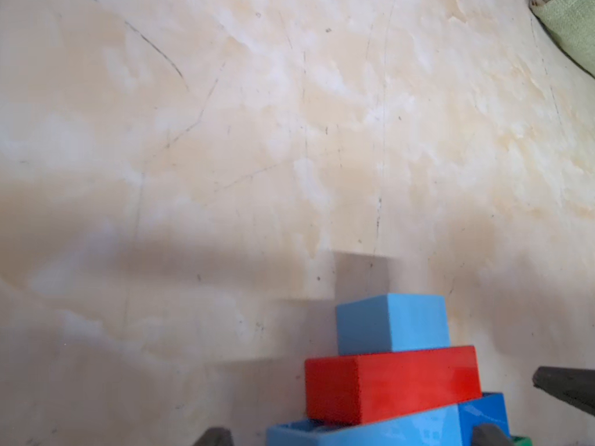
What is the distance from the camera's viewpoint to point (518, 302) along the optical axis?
23.4 centimetres

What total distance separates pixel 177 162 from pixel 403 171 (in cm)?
11.8

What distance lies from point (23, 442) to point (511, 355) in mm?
223

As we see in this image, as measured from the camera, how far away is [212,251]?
141 millimetres

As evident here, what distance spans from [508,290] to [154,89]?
0.219 metres

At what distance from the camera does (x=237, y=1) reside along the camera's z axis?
176 mm

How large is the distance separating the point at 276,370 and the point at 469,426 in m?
0.076

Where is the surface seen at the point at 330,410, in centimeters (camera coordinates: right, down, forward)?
(1.2, 5.8, 12.9)

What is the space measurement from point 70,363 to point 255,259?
6.1 centimetres

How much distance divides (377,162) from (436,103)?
0.079m

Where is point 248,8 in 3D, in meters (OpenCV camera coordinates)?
(-0.020, -0.089, 0.178)

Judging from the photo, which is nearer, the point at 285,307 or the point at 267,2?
the point at 285,307

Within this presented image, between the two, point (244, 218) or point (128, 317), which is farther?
point (244, 218)

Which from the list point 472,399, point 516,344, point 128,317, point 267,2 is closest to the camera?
point 128,317

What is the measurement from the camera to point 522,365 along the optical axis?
21.9cm

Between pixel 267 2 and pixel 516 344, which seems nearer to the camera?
pixel 267 2

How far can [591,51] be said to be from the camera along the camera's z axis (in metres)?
0.391

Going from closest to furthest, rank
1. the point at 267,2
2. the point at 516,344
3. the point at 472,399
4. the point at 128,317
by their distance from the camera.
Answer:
the point at 128,317, the point at 472,399, the point at 267,2, the point at 516,344

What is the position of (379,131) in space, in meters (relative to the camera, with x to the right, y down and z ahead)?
(0.045, -0.046, 0.205)

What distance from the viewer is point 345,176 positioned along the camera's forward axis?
0.599 feet

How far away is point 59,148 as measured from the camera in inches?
4.91

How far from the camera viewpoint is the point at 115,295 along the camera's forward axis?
12.2cm

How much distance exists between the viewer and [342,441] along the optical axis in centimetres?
11.2
